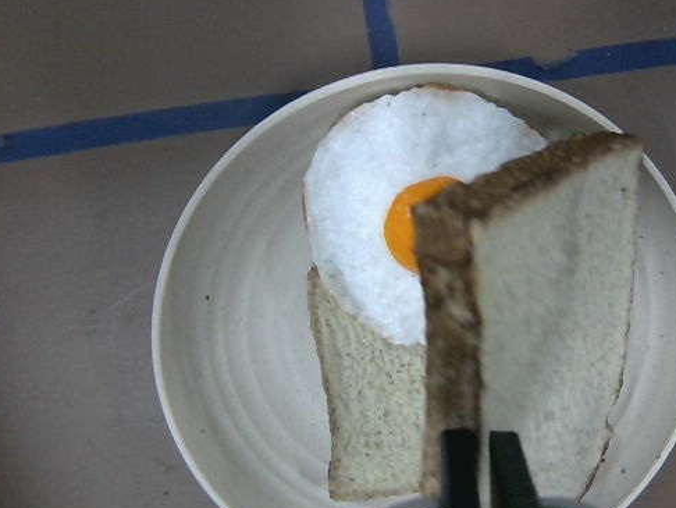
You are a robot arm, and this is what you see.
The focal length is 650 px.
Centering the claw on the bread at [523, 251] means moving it 1.0 centimetres to the right and 5.4 centimetres up.
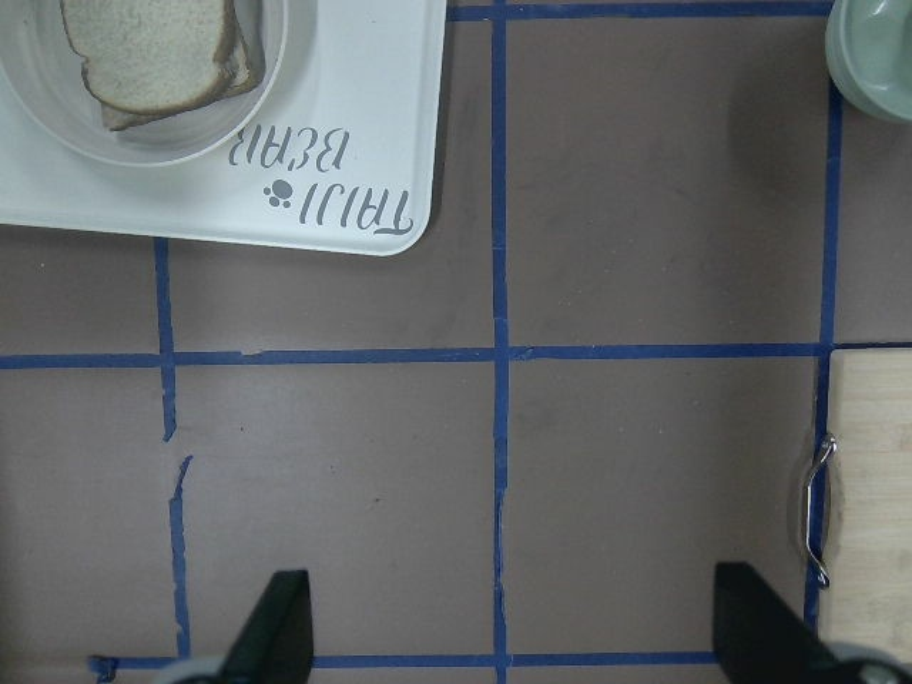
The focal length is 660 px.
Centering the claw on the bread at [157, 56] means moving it 20.6 centimetres to the left and 21.1 centimetres up.
